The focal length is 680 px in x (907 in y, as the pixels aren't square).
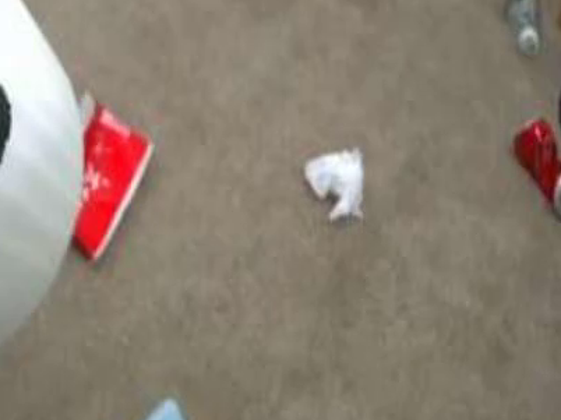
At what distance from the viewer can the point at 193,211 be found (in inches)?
32.26

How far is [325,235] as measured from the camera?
86.2cm

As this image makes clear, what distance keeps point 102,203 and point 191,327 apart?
14.8 cm

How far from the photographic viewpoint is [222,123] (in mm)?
936

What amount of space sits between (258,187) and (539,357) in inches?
14.38

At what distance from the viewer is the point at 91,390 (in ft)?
2.114

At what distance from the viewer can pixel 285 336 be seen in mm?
750

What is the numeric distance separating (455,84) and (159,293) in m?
0.648

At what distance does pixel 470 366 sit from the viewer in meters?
0.803

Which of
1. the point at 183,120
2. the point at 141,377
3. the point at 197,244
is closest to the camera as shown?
the point at 141,377

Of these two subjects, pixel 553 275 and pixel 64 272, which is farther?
pixel 553 275

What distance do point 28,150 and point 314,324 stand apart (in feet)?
1.567

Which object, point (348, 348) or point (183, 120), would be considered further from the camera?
point (183, 120)

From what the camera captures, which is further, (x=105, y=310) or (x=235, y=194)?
(x=235, y=194)

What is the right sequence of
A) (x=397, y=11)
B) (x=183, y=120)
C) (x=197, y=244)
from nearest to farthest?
(x=197, y=244) → (x=183, y=120) → (x=397, y=11)

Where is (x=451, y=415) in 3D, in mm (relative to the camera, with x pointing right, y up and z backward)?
(178, -160, -752)

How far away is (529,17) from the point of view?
4.318ft

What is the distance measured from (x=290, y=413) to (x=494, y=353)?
0.890 feet

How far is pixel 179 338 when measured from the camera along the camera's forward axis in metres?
0.709

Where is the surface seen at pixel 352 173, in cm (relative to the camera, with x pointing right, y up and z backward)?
(9.1, 3.7, -89.5)

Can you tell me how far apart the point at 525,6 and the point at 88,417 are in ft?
3.433

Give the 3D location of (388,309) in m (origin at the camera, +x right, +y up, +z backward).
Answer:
(0.124, -0.084, -0.818)

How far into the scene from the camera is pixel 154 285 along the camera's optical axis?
73.8 centimetres
